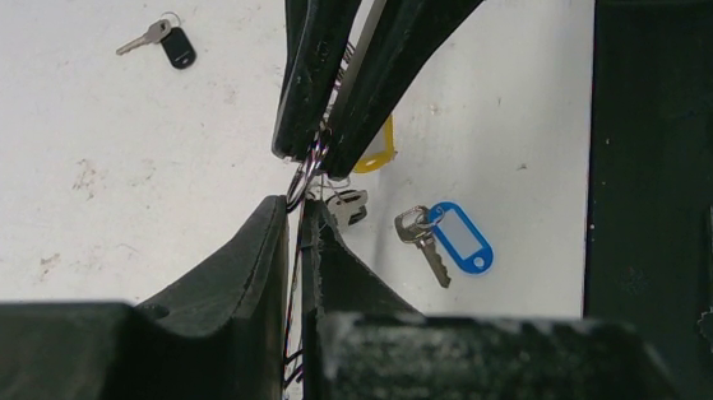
(1) Picture-wise, does getting the blue-tagged key at column 463, row 241 to the black-tagged key at column 177, row 47 require moving it down or up?
Solution: up
(2) The blue-tagged key at column 463, row 241 is the destination. Which way should the black-tagged key at column 177, row 47 be pushed: left or right?
Solution: right
(3) Is the gripper's fingertip position past the black-tagged key at column 177, row 47 after moving 0.6 metres forward?
Solution: yep
(4) So if the arm pushes the gripper 0.063 metres forward, do the fingertips end up past the blue-tagged key at column 463, row 241 or not?
Solution: nope
